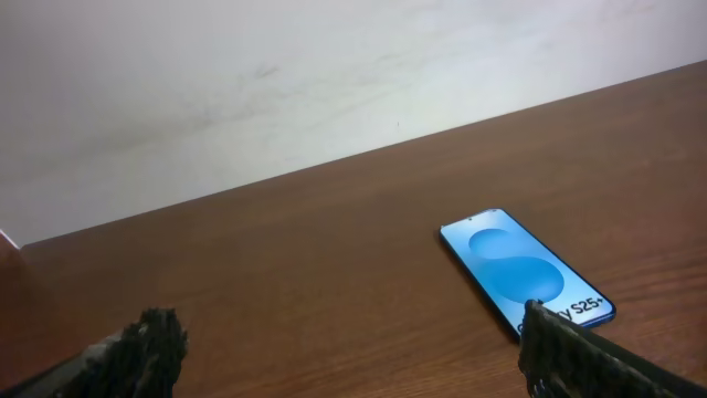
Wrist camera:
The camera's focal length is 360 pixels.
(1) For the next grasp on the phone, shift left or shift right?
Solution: right
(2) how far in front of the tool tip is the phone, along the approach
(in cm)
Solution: 18.0
